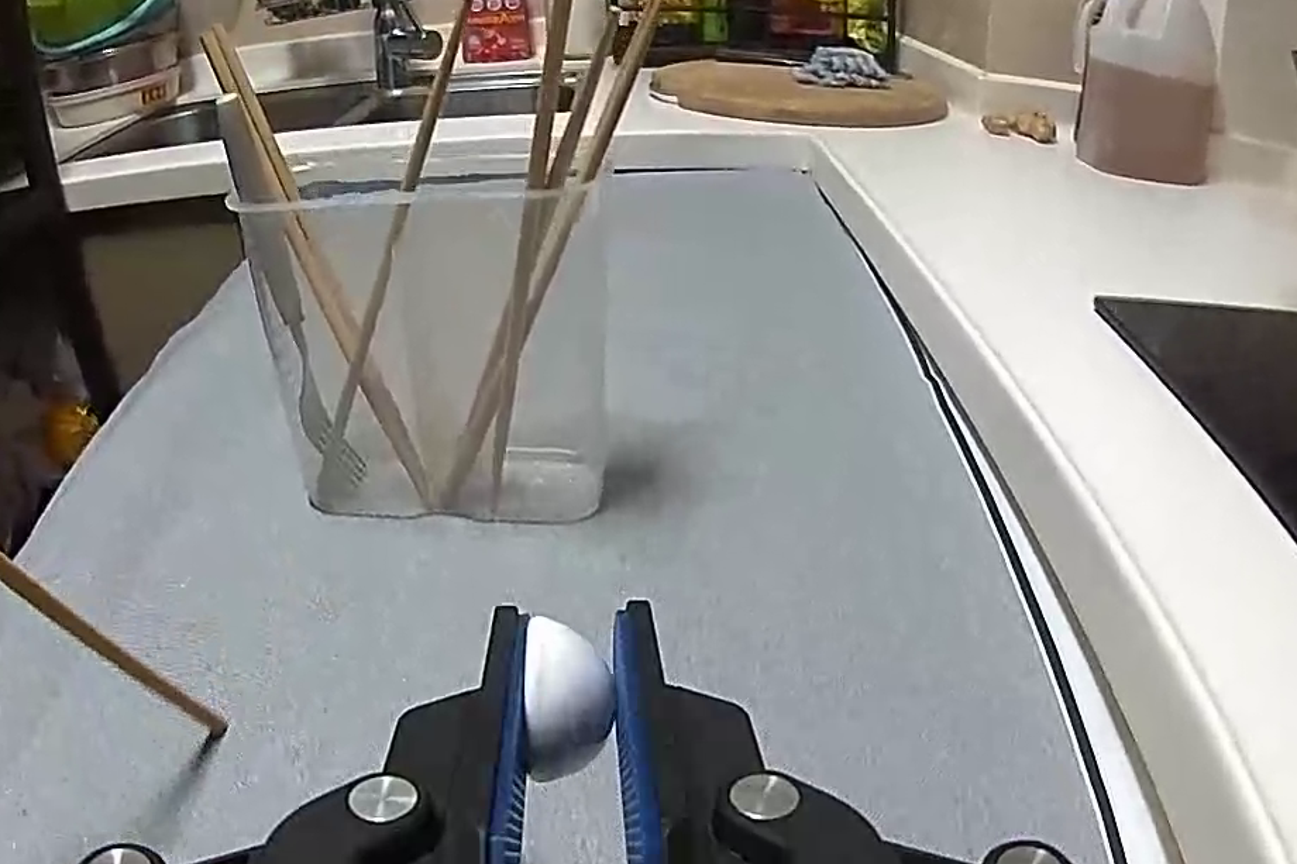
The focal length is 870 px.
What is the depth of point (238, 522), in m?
0.390
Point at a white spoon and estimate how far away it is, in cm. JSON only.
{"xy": [567, 696], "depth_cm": 11.3}
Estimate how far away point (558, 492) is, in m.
0.381
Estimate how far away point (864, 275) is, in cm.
58.0
